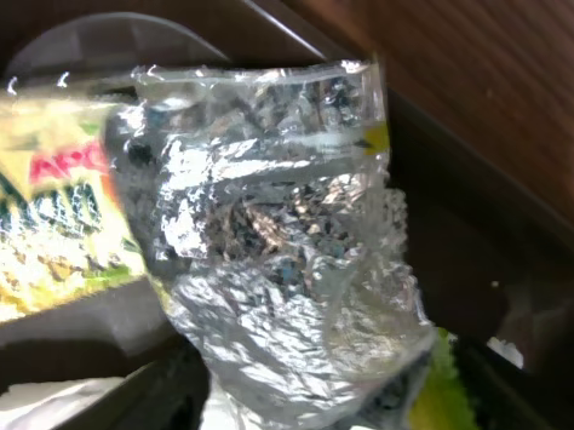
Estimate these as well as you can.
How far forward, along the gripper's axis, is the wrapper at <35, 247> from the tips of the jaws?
approx. 0.5 cm
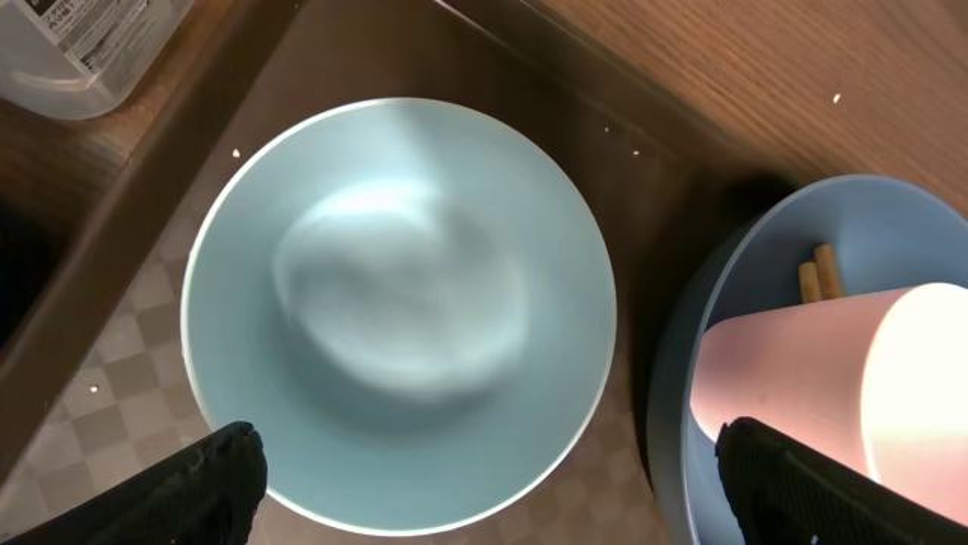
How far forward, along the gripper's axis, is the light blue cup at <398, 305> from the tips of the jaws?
approx. 8.2 cm
